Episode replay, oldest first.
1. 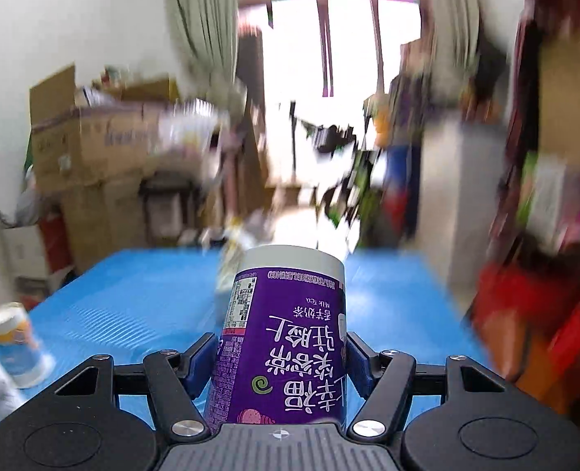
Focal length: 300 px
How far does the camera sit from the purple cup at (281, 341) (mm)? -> Roughly 99 mm
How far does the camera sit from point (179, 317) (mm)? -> Roughly 379 mm
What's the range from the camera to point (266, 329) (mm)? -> Roughly 101 mm
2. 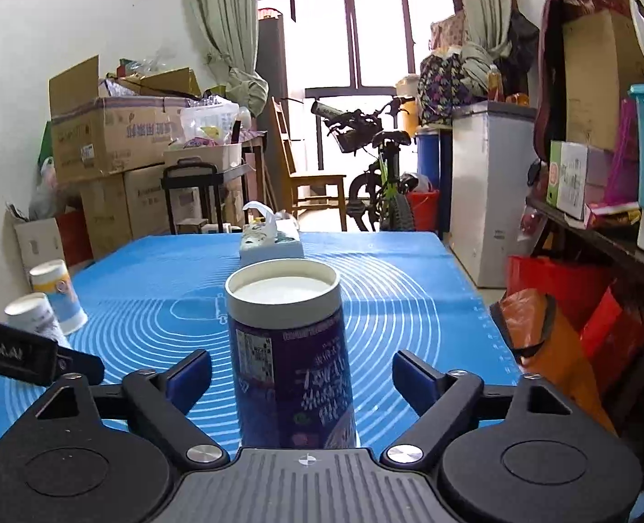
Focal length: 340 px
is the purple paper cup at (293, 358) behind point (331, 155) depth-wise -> Nope
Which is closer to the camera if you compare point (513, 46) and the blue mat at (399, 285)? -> The blue mat at (399, 285)
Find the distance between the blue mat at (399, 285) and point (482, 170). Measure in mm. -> Roughly 1115 mm
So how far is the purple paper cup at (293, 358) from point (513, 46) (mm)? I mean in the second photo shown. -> Roughly 2065 mm
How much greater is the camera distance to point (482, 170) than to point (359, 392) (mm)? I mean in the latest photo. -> Roughly 1045 mm
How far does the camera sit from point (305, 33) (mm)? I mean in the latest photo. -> Roughly 2628 mm
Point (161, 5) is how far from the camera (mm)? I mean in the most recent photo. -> Roughly 1468 mm
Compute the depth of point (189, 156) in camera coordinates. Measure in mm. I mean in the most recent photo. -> Roughly 901 mm
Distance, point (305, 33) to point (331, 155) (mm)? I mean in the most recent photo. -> Roughly 1229 mm
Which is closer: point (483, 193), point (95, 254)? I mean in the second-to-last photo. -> Point (95, 254)
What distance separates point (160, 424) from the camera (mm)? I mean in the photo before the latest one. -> Roughly 53 mm
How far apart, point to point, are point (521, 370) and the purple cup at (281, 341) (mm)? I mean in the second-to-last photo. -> Roughly 585 mm
